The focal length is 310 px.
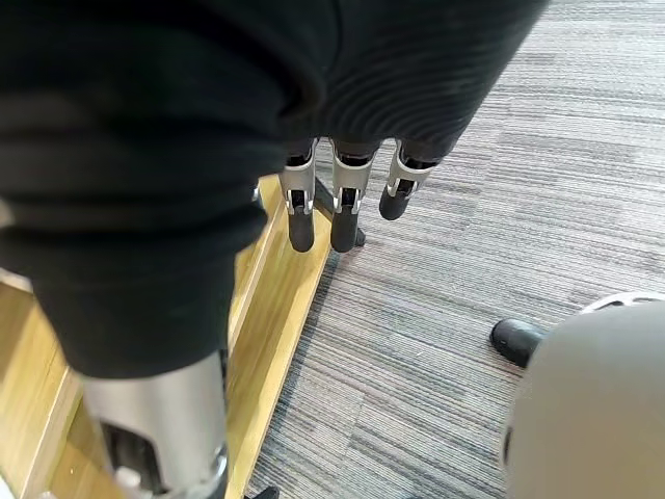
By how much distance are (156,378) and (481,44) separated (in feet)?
0.262

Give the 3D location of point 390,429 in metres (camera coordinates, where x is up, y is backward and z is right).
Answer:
(-0.297, -0.553, 0.118)

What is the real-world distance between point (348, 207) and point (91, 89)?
120 mm

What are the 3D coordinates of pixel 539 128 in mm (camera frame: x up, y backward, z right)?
(238, -558, 387)

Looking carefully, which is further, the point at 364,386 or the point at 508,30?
the point at 364,386

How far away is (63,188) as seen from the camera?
0.040m

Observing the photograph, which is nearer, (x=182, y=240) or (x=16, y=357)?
(x=182, y=240)

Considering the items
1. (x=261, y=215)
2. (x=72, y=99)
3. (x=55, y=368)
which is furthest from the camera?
(x=55, y=368)

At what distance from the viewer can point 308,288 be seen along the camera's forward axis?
568mm

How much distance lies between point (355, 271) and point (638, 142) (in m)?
0.511

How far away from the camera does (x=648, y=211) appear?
1.553ft

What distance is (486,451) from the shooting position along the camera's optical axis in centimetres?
49.1

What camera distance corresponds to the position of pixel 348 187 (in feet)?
0.453

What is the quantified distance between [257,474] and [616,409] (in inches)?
27.63

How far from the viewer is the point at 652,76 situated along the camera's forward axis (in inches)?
19.84

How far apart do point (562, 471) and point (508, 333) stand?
43.5 centimetres

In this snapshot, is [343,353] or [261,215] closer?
[261,215]

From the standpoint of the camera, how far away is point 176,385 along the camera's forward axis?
0.054m

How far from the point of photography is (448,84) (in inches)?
2.47

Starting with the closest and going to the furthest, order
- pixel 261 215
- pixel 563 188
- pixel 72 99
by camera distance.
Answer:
pixel 72 99 → pixel 261 215 → pixel 563 188

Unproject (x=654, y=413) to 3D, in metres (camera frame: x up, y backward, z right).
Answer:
(-0.039, -0.078, 0.085)

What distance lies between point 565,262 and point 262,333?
20.41 inches

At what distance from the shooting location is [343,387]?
1.969 feet
